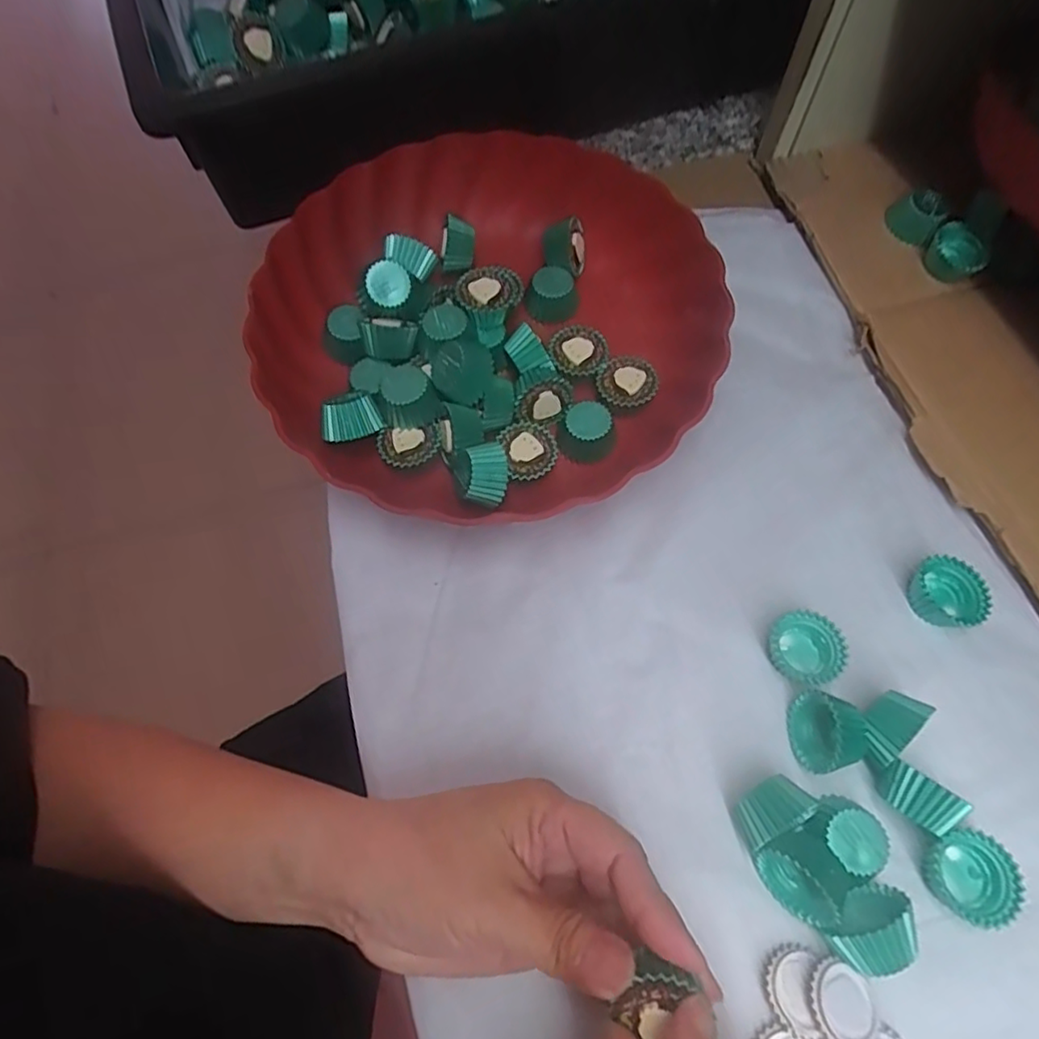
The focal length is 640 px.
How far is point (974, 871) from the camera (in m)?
0.25
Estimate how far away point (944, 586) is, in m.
0.29
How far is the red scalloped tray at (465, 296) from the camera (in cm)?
35.0
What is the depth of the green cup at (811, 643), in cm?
29.4
